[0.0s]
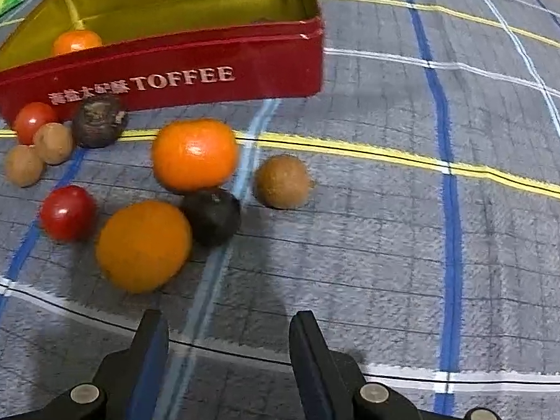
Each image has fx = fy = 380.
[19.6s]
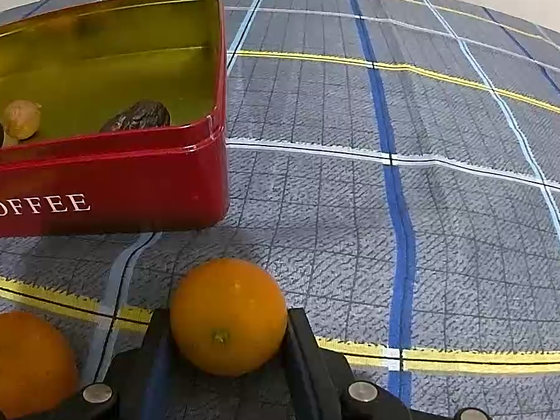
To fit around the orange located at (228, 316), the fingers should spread 1.3 in.
